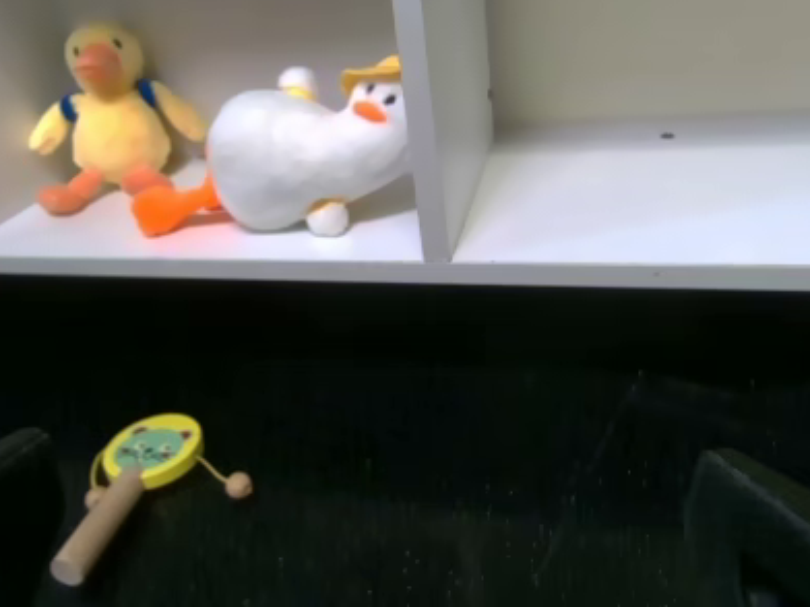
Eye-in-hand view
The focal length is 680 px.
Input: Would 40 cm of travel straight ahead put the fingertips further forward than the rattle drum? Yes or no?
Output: Yes
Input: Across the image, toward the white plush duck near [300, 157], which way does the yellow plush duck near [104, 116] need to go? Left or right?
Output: Right
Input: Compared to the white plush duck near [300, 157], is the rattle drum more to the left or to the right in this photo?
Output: Left
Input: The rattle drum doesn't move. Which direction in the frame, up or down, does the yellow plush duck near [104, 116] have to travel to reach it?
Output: Down
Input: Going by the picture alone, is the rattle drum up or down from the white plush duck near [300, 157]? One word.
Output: Down
